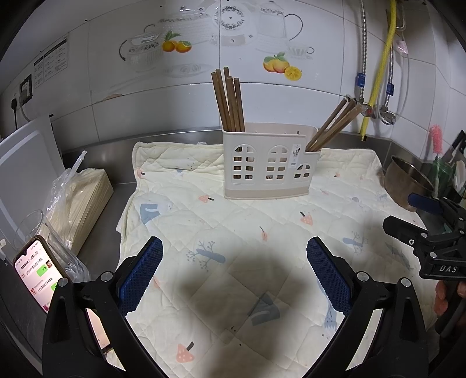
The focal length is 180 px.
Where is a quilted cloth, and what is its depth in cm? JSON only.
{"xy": [235, 301], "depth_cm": 19.9}
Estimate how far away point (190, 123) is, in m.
0.40
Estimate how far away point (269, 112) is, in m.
0.41
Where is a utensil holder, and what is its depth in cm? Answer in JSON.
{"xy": [267, 163], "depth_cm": 32.3}
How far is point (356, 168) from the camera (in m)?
0.47
